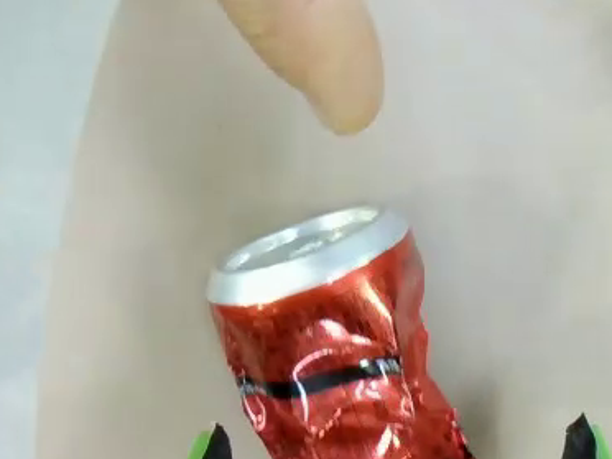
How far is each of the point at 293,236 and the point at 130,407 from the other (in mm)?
79

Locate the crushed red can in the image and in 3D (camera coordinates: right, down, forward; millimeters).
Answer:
(354,407), at (11, 40, 130)

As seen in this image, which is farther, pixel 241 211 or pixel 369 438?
pixel 241 211

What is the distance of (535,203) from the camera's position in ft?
0.55

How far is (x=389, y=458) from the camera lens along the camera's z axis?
132mm

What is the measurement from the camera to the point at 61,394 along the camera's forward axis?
18.2 centimetres

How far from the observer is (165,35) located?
0.526 ft

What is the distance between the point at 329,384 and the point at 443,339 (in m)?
0.06

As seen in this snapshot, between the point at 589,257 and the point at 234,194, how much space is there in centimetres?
10.9

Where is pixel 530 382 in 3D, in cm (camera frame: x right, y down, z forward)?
(7.2, 4.9, 17.8)

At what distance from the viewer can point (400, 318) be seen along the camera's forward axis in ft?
0.43

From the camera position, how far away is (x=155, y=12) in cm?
15.9

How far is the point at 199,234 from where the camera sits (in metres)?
0.17

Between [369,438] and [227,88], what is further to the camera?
[227,88]

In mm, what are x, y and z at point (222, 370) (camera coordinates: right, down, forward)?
(-26, 43, 179)

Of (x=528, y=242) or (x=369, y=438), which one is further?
(x=528, y=242)

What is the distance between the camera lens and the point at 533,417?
180 millimetres

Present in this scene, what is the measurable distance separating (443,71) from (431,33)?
11 millimetres
